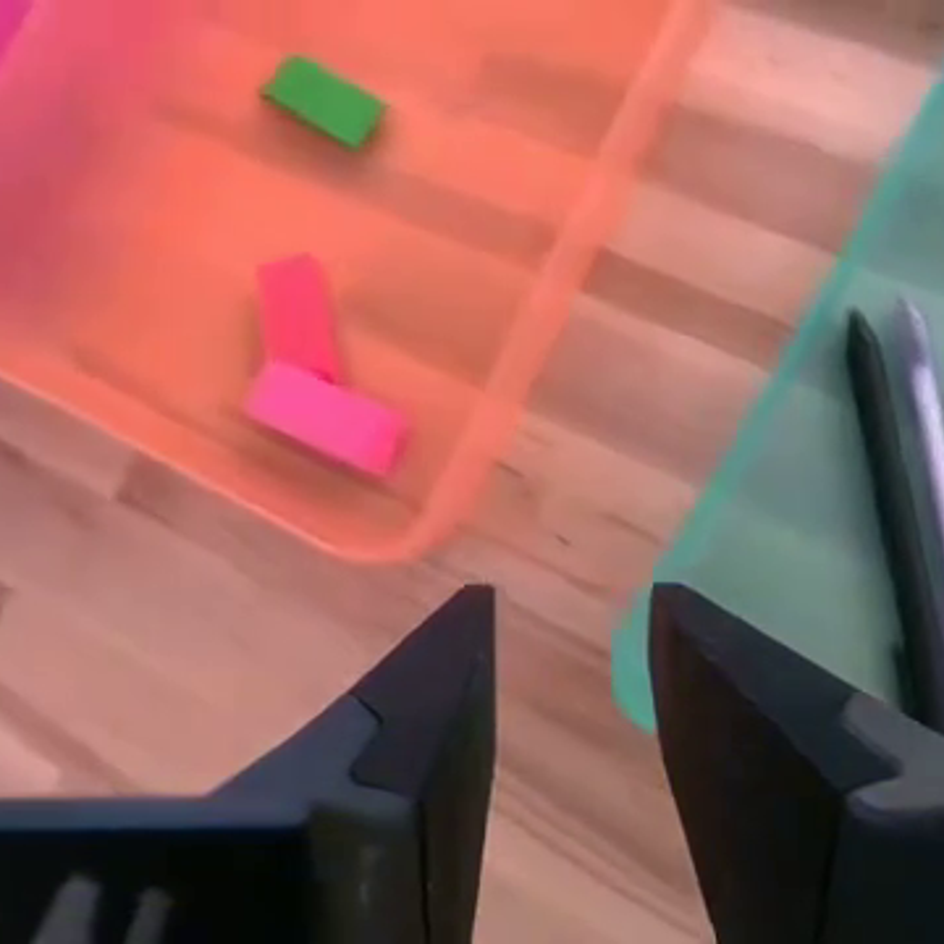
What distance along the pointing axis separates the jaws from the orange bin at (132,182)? The orange bin at (132,182) is 9.6 inches ahead.
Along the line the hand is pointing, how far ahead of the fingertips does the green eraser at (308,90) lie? 9.5 inches from the fingertips.
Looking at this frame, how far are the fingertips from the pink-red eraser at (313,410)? Around 7.5 inches to the pink-red eraser at (313,410).
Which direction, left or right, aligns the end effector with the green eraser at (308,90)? For the green eraser at (308,90), it's left.
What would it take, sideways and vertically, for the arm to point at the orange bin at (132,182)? 5.9 inches to the left and 1.8 inches up, roughly.
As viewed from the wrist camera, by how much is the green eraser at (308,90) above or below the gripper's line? Offset is 3.1 inches up.
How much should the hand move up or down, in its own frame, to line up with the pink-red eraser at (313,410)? The gripper's vertical error to the pink-red eraser at (313,410), expressed in its own frame, is 0.9 inches down.
